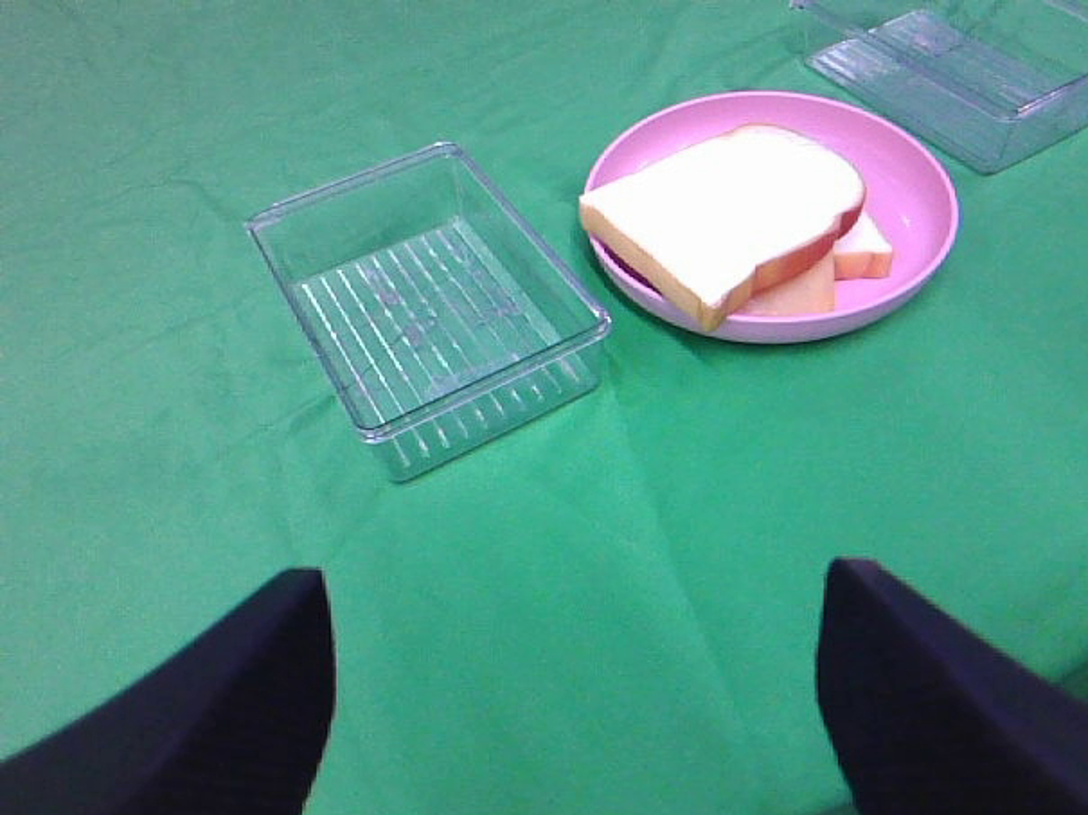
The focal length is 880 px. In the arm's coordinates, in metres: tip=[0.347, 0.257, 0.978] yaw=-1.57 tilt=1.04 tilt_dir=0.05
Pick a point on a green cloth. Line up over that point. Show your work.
Green cloth: at (578, 612)
Where the gripper would land: below the image
Error right in the image ~ -0.010 m
Error up in the image ~ 0.116 m
Image right, in the arm's axes = (cos(yaw), sin(yaw)) = (cos(-1.57), sin(-1.57)) = (0.001, -1.000)
Image up, in the arm's axes = (-sin(yaw), cos(yaw)) = (1.000, 0.001)
Move = error right * image right + error up * image up = -0.010 * (0.001, -1.000) + 0.116 * (1.000, 0.001) = (0.116, 0.010) m
Target = tip + move = (0.347, 0.257) + (0.116, 0.010) = (0.463, 0.267) m
Length of the move = sqrt(0.116**2 + 0.010**2) = 0.116 m
Lined up before the move (within 0.02 m)? 0.116 >= 0.02, so no
